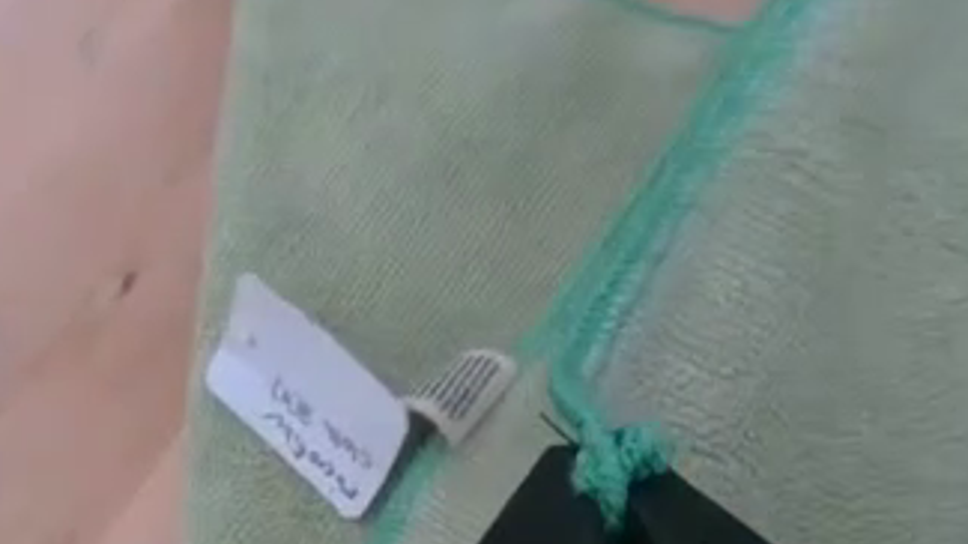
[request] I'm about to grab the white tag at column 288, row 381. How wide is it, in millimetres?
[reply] 27 millimetres.
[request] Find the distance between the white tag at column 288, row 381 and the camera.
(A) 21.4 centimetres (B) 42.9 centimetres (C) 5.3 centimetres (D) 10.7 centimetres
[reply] (A)
